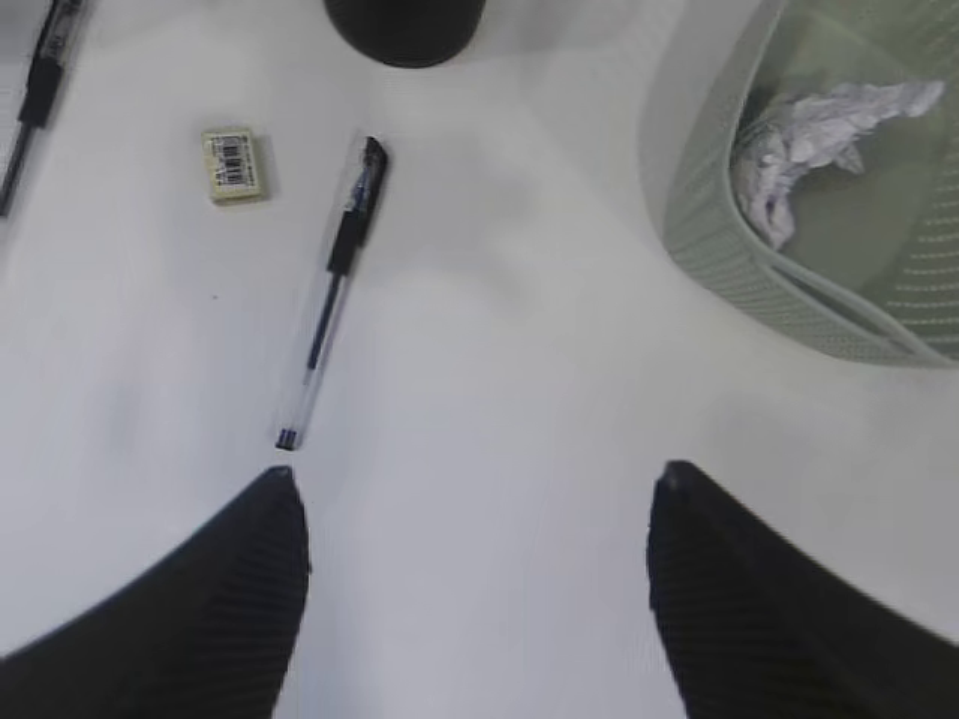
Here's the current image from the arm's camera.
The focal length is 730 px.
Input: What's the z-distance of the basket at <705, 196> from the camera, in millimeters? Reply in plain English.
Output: The camera sees the basket at <705, 196> at a depth of 301 millimeters.
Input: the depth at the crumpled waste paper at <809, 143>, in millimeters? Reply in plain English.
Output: The distance between the lens and the crumpled waste paper at <809, 143> is 321 millimeters.
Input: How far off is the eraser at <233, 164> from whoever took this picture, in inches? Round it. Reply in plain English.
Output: The camera sees the eraser at <233, 164> at a depth of 13 inches.
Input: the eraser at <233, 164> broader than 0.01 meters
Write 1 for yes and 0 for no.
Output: 1
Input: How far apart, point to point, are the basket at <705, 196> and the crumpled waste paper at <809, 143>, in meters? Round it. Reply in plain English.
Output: The real-world distance between the basket at <705, 196> and the crumpled waste paper at <809, 143> is approximately 0.06 meters.
